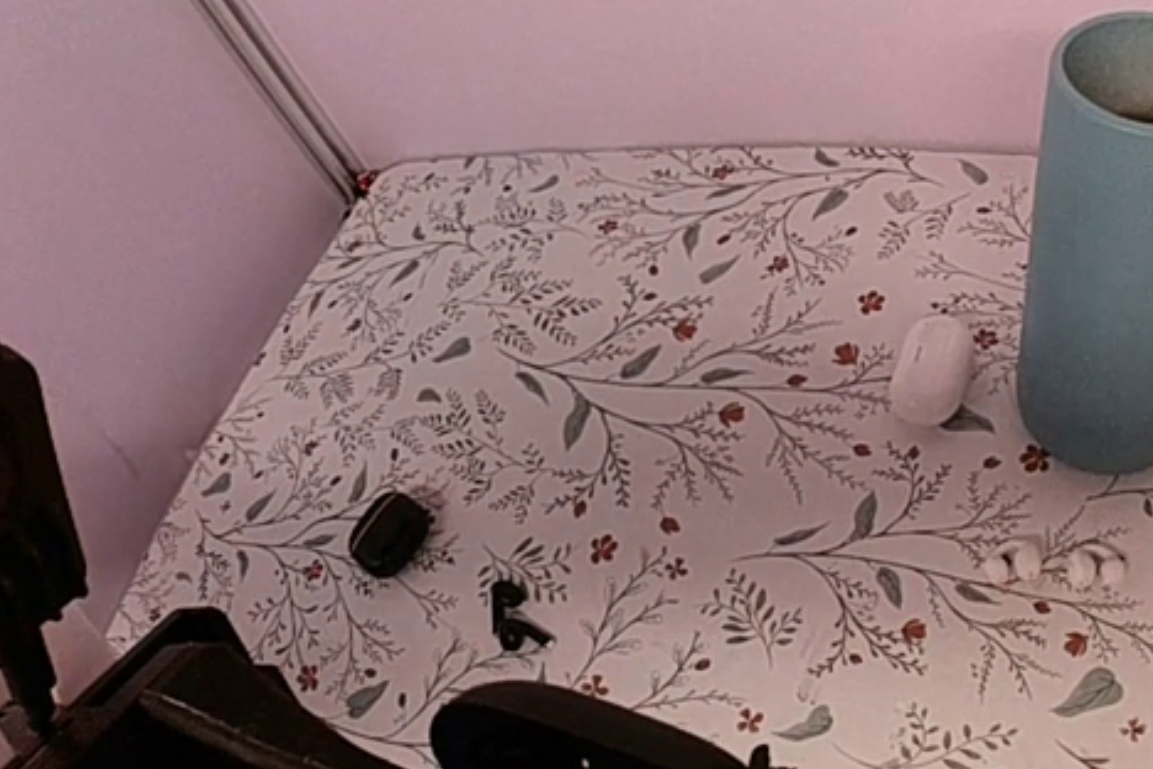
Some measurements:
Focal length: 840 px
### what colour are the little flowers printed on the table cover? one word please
red

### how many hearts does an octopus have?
an octopus has three hearts.

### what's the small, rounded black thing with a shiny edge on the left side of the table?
it looks like a charging case for earbuds.

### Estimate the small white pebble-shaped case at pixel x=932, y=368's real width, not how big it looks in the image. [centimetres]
4.0

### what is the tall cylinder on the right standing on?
the floral-printed table cover

